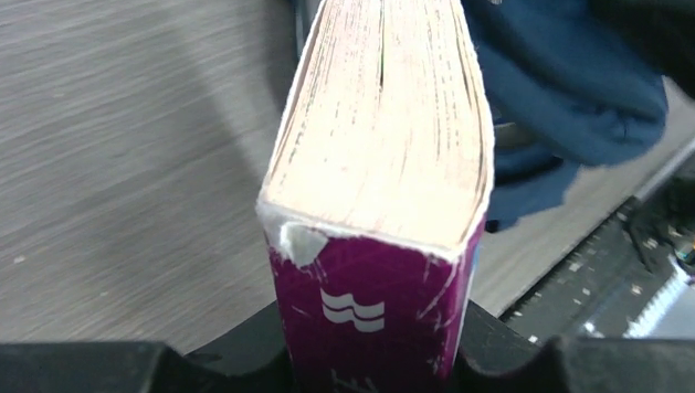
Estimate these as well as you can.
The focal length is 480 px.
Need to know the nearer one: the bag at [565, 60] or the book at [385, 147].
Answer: the book
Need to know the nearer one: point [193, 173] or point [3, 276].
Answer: point [3, 276]
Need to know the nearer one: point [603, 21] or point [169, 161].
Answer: point [603, 21]
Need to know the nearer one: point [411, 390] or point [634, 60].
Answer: point [411, 390]
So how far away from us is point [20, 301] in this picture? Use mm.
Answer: roughly 267 millimeters
